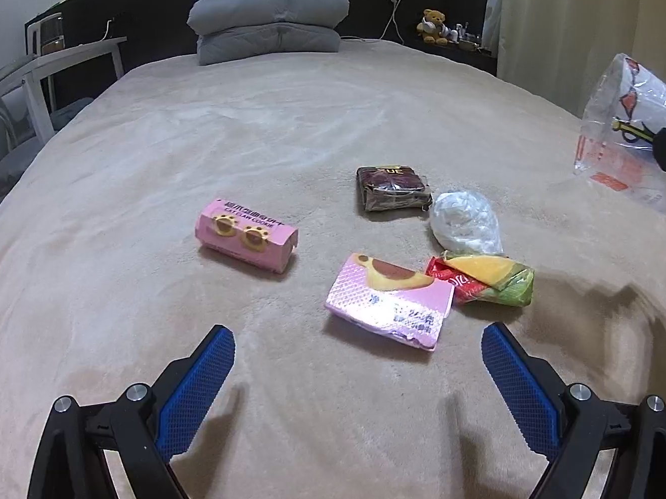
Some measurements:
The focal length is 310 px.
<question>To put the teddy bear @ (x=430, y=26) where the pink cookie box @ (x=245, y=234) is, should it go right or left in the photo?</question>
<answer>left</answer>
<question>What horizontal direction, left or right, takes the dark brown packet @ (x=390, y=189) to the pink cookie box @ (x=245, y=234) in this picture?</question>
<answer>left</answer>
<question>is the crumpled white bag @ (x=466, y=221) down or up from the torn pink wrapper @ (x=389, y=304) in the photo? one word answer</question>
<answer>up</answer>
<question>The pink cookie box @ (x=245, y=234) is the destination. Which way should the crumpled white bag @ (x=466, y=221) be pushed: left or right?</question>
<answer>left</answer>
<question>From the camera's view, does the pink cookie box @ (x=245, y=234) sit to the right or to the left of the torn pink wrapper @ (x=389, y=304)?</question>
<answer>left</answer>
